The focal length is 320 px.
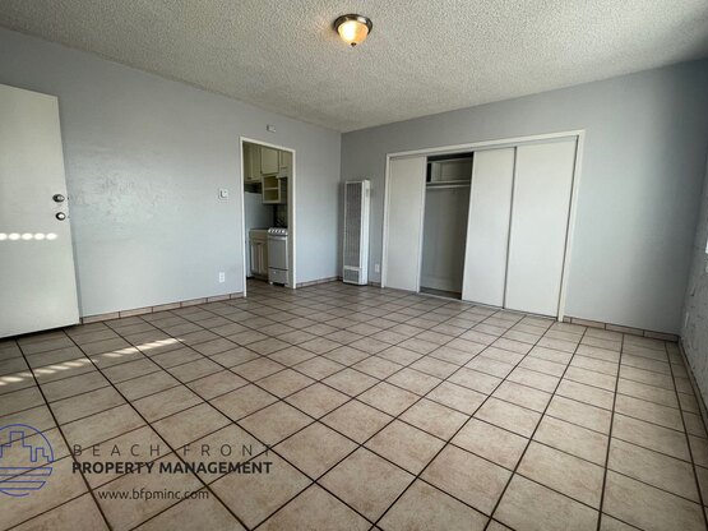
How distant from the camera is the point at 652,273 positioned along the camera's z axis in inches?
124

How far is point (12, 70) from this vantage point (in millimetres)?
2694

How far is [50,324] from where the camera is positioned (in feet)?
9.56

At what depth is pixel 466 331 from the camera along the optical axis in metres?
3.33

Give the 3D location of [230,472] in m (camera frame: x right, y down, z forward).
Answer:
(-0.54, 0.91, 1.41)

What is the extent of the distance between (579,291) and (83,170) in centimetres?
524

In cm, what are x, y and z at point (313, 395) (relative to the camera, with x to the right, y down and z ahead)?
(-26, 82, 204)

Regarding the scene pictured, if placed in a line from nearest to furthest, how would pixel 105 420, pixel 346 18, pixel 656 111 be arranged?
1. pixel 105 420
2. pixel 346 18
3. pixel 656 111

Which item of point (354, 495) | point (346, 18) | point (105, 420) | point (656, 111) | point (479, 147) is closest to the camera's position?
point (354, 495)

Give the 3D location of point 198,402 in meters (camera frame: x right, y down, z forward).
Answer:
(-0.93, 0.82, 1.93)

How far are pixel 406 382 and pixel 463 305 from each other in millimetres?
2381

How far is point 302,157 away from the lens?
5.07 m

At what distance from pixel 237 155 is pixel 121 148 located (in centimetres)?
129

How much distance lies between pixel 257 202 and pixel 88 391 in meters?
4.52

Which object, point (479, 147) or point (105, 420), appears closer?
point (105, 420)

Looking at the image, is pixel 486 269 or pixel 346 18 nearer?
pixel 346 18

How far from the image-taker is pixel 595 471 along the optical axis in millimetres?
1471

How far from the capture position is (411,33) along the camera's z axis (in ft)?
8.43

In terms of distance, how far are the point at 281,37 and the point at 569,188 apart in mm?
3268

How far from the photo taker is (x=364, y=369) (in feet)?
7.88

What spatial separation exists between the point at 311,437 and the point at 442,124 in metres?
4.23

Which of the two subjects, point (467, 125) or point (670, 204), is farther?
point (467, 125)

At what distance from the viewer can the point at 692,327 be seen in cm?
258
